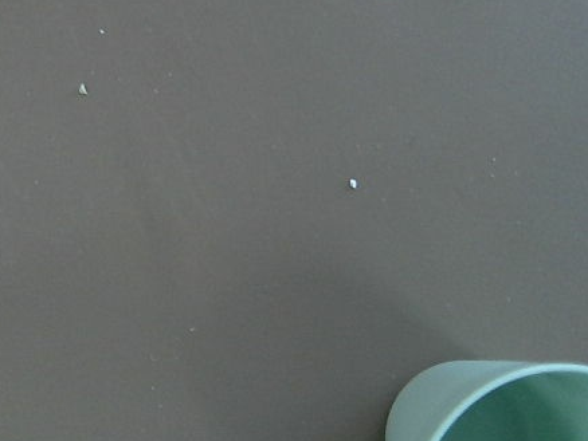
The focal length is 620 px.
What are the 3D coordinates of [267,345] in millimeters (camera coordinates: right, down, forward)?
(-10, 47, 236)

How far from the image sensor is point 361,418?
23.5 centimetres

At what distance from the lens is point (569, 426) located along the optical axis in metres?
0.207

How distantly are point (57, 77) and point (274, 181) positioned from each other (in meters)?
0.096

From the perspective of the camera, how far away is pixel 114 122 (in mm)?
240

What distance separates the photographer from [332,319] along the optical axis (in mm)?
238

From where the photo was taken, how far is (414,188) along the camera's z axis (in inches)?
9.58

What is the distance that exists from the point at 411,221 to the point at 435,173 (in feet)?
0.069

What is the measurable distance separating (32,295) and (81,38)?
0.339 feet

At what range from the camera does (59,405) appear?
23.0 cm

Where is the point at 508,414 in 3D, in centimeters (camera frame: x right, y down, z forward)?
(7.7, 7.0, 23.3)

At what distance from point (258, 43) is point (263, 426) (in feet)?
0.484

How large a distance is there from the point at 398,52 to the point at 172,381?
154 millimetres

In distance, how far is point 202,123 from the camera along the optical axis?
24.2 centimetres

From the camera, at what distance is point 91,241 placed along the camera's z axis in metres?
0.236

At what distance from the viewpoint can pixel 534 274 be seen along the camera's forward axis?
9.56 inches

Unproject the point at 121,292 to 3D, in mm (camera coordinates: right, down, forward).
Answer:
(-66, 28, 235)

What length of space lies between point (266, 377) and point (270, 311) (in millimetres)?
24
